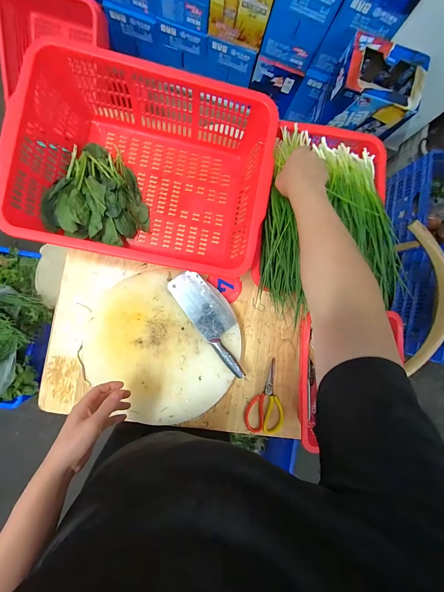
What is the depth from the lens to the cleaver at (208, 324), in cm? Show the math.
Edge pixels: (173, 278), (245, 375)
Physical size across the line of sight ~ 29.4 cm
Size in the image = sqrt((245 - 173)**2 + (375 - 278)**2) = 121 px
Focal length ~ 250 px
Depth = focal length * physical size / size in the image = 250 * 29.4 / 121 = 60.7 cm
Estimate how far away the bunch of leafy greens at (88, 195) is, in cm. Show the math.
Edge pixels: (41, 208), (149, 208)
Physical size across the line of sight ~ 25.3 cm
Size in the image = 149 - 41 = 108 px
Depth = focal length * physical size / size in the image = 250 * 25.3 / 108 = 58.6 cm
